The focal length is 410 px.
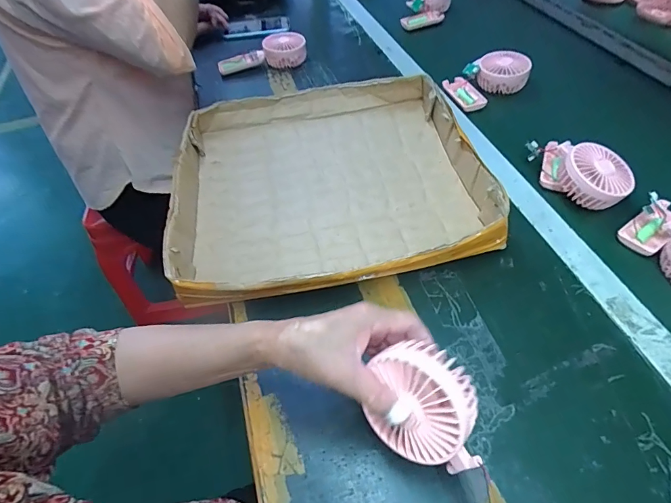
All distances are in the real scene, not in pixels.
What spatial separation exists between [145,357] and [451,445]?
25.4 cm

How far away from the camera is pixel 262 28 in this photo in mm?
1053

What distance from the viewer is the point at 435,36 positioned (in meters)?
1.002

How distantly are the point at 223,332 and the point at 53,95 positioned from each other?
26.26 inches

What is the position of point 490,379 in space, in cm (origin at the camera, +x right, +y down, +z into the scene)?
(15.6, 12.9, 41.1)

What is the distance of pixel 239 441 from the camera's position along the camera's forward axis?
1.147 meters

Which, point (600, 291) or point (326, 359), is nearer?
point (326, 359)

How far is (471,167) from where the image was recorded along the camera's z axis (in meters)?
0.562

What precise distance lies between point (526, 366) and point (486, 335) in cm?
4.8

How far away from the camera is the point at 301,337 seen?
315mm

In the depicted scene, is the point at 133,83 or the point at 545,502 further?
the point at 133,83

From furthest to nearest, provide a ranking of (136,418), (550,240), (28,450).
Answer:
1. (136,418)
2. (550,240)
3. (28,450)

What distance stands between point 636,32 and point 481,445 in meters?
1.055

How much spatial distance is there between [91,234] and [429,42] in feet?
3.195

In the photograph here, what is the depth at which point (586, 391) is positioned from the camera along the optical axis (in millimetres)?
399

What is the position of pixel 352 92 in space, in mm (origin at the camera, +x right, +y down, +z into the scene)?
(30, -275, 707)

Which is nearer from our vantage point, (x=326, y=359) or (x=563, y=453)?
(x=326, y=359)

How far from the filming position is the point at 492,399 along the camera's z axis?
0.398 m

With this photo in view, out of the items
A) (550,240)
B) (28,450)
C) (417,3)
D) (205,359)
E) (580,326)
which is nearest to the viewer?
(28,450)

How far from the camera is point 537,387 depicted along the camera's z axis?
1.325 ft

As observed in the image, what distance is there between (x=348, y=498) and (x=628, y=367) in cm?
30.3

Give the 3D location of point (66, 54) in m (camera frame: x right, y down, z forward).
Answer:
(-0.441, -0.324, 0.671)

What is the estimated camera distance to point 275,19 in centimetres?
106.9
